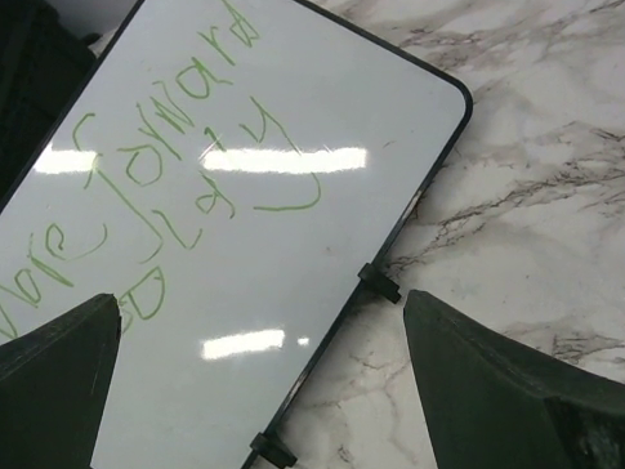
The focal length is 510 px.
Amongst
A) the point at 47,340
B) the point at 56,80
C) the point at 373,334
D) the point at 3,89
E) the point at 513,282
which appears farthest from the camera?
the point at 56,80

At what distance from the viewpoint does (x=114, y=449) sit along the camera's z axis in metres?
0.384

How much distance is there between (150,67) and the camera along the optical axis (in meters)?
0.429

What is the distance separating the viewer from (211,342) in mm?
392

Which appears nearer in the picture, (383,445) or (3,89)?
(383,445)

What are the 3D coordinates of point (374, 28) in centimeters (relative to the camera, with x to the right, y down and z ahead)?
(6.3, -21.0, 52.1)

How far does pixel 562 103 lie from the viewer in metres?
0.398

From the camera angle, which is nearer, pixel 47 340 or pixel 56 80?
pixel 47 340

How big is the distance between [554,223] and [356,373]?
0.603ft

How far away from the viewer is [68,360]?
10.6 cm

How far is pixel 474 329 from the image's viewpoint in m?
0.113

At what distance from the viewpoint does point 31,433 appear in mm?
89

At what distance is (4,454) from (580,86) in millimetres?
432

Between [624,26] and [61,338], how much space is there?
450 mm

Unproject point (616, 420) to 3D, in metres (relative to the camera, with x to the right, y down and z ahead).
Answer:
(0.032, 0.020, 0.055)

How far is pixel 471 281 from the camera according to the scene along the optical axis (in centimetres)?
38.3

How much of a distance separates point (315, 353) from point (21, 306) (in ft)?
0.813

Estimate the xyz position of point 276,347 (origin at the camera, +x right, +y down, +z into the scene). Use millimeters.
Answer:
(-28, 87, 389)

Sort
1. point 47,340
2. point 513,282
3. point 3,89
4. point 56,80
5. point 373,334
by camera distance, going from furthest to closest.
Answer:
point 56,80 → point 3,89 → point 373,334 → point 513,282 → point 47,340

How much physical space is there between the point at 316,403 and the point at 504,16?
36.9cm

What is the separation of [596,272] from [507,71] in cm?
18.4

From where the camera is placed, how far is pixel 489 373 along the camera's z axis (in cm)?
9.3

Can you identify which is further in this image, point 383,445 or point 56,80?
point 56,80
